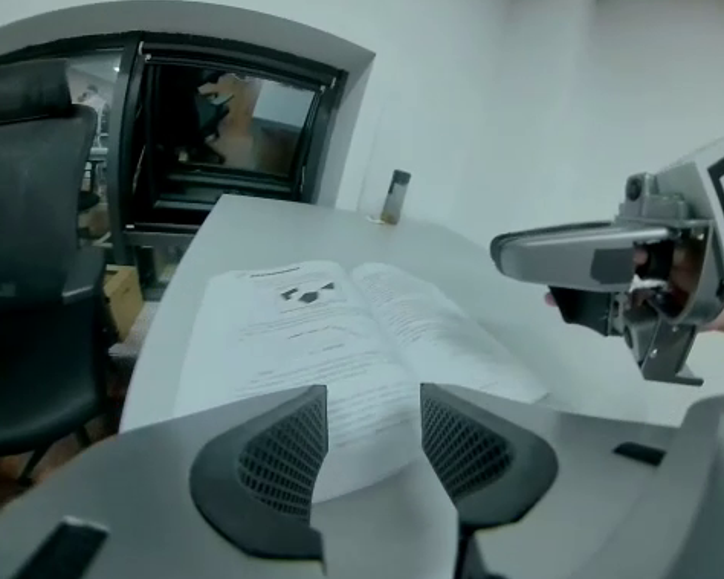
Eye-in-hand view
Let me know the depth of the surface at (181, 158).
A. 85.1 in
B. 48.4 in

B.

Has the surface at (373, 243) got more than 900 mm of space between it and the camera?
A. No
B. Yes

A.

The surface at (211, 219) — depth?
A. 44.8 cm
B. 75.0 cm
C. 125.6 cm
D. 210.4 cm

A.

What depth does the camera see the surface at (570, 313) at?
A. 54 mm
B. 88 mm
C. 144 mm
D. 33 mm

C.

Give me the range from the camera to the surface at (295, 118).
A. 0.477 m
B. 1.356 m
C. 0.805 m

B.

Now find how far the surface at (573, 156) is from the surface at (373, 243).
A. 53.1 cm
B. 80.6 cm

B.

